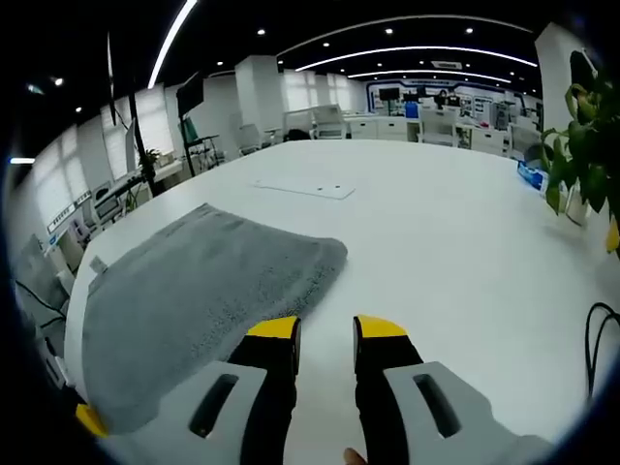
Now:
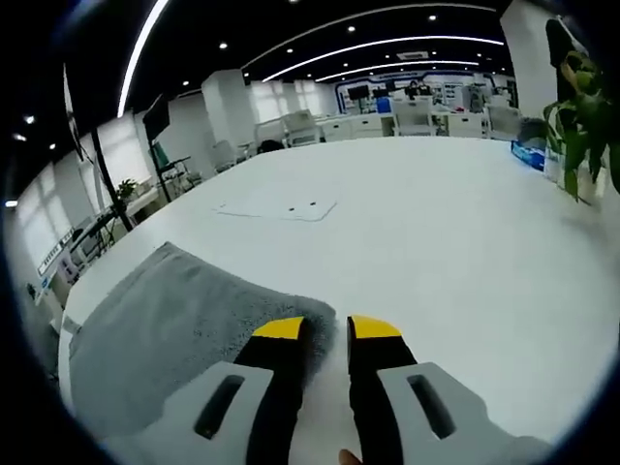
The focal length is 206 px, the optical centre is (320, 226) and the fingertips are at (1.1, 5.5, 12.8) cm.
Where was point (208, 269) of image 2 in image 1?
[251, 223]
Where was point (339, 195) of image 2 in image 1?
[360, 183]
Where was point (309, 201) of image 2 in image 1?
[334, 184]
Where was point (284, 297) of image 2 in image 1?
[316, 246]
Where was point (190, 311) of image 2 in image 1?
[234, 251]
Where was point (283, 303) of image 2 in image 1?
[314, 254]
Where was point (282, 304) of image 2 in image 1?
[313, 256]
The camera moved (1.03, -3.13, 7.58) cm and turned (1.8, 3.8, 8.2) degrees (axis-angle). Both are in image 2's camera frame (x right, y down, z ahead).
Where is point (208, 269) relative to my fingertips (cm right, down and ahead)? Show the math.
In image 1: (251, 223)
Lens distortion: too large to triangulate
Depth ≈ 22.3 cm
Right of the camera ≈ -13.8 cm
Down from the camera ≈ 5.3 cm
Offset = (right, down, depth) - fingertips = (-13.8, 5.3, 22.3) - (1.1, 5.5, 12.8) = (-14.9, -0.2, 9.5) cm
Between the fingers? no
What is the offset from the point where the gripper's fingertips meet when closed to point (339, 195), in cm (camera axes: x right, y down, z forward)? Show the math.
In image 1: (360, 183)
Lens distortion: small
Corrected for the turn = (360, 183) rotated by (-1.8, -3.8, -8.2) degrees = (340, 186)
Parallax in y = 186 - 195 = -9 px, too small to triangulate
Depth ≈ 32.3 cm
Right of the camera = (x - centre x) · depth / focal length = (339 - 320) · 32.3 / 206 = 3.0 cm
Down from the camera = (y - centre y) · depth / focal length = (195 - 226) · 32.3 / 206 = -4.9 cm
Offset = (right, down, depth) - fingertips = (3.0, -4.9, 32.3) - (1.1, 5.5, 12.8) = (1.9, -10.4, 19.5) cm
Between the fingers? no
